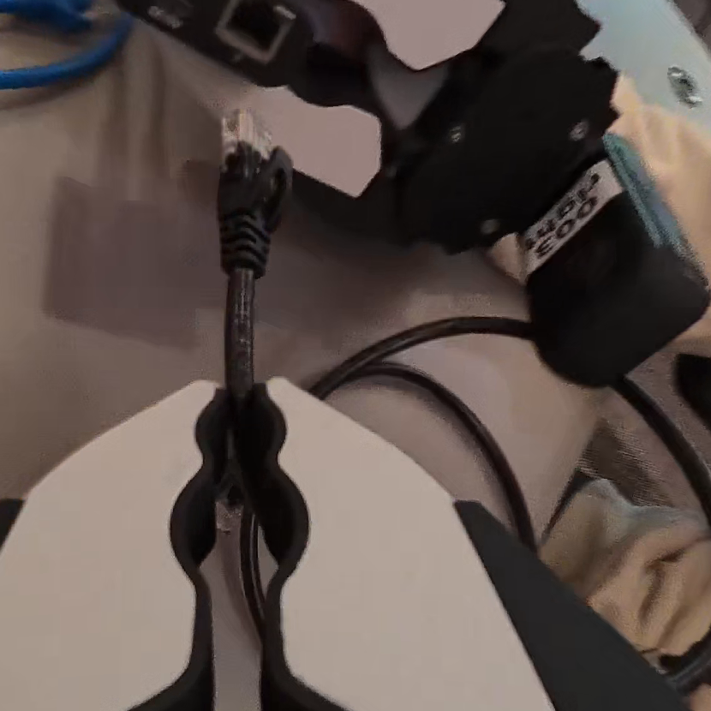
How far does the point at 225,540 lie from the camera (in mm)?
231

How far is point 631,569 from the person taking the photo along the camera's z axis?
0.402 metres

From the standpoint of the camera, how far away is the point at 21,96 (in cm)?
24.9

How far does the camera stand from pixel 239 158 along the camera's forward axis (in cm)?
15.4

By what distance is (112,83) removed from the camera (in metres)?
0.276

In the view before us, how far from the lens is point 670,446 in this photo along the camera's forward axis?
250mm

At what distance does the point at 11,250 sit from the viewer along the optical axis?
0.734 ft

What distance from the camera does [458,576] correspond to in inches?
3.27

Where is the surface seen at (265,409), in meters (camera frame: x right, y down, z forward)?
(-0.016, 0.010, 0.114)

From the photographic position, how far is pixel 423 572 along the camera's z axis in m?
0.083
